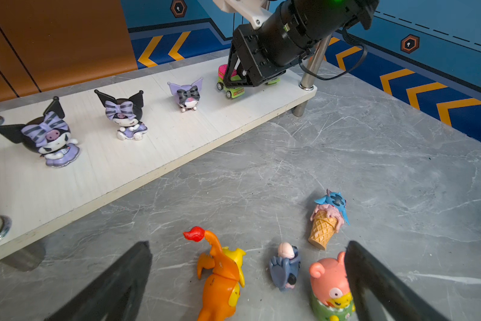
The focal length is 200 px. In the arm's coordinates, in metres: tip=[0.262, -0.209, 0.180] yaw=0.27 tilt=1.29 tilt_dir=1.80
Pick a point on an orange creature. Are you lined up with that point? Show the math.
Orange creature: pixel (220, 282)
Going straight down, the gripper lands at: (228, 312)
Error right in the picture: about -0.009 m
Error up in the picture: about 0.020 m
Picture right, in the arm's axes = (cos(yaw), sin(yaw)) = (cos(0.27), sin(0.27)) = (0.964, 0.267)
Picture up, in the arm's axes = (-sin(yaw), cos(yaw)) = (-0.267, 0.964)
Move = error right * picture right + error up * picture up = -0.009 * (0.964, 0.267) + 0.020 * (-0.267, 0.964) = (-0.014, 0.017) m
Goal = tip + move = (0.262, -0.209) + (-0.014, 0.017) = (0.248, -0.192) m
Distance to move = sqrt((-0.014)^2 + 0.017^2) = 0.022 m
Lined up (within 0.02 m)? 0.022 >= 0.02, so no
